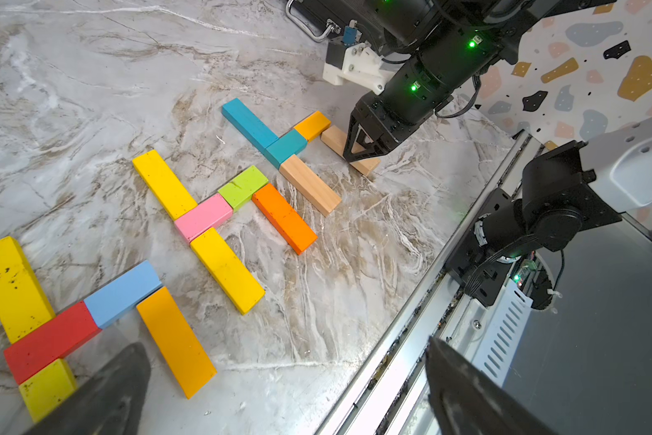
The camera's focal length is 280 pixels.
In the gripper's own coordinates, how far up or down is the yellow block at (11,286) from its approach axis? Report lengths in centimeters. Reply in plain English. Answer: Shift 8.6cm down.
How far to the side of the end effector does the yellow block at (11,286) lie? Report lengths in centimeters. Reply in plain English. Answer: Best guess: 23.9cm left.
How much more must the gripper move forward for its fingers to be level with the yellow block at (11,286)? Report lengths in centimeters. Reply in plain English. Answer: 12.1cm in the pointing direction.
